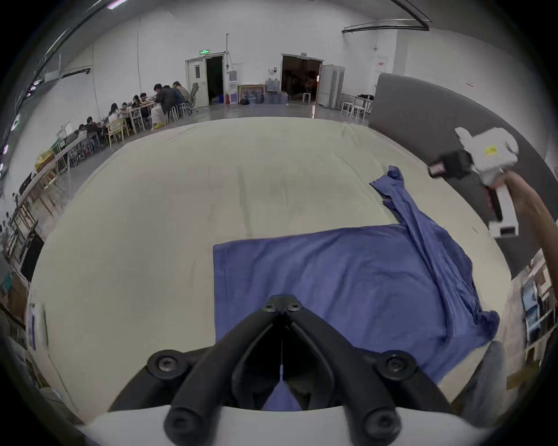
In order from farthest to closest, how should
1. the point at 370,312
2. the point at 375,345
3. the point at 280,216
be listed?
the point at 280,216 → the point at 370,312 → the point at 375,345

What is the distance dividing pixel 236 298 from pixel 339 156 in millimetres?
565

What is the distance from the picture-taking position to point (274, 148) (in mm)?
555

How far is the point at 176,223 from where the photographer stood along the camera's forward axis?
297 mm

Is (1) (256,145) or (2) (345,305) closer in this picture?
(2) (345,305)

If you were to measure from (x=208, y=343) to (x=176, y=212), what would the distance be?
27.3cm

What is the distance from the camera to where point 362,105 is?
431.2 cm

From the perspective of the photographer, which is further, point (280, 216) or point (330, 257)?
point (280, 216)

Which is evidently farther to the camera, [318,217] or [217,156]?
[217,156]

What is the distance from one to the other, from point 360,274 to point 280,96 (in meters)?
6.330

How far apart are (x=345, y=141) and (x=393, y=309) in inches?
28.96

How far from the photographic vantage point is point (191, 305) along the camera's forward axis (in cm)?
19.6

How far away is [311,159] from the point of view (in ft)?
1.666

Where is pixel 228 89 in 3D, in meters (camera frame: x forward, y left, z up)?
(4.557, 1.857, 4.887)

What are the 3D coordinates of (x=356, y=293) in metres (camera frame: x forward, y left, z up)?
(0.218, -0.117, -0.106)

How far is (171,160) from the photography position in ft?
1.641

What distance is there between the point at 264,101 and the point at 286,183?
6.115m

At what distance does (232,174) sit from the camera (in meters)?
0.426

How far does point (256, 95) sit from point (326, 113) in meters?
2.528

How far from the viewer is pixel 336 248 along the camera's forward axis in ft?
0.900

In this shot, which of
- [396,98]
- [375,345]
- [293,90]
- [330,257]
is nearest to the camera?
[375,345]

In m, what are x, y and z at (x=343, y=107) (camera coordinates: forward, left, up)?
(4.944, -2.429, 4.373)

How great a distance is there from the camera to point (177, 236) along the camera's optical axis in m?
0.277
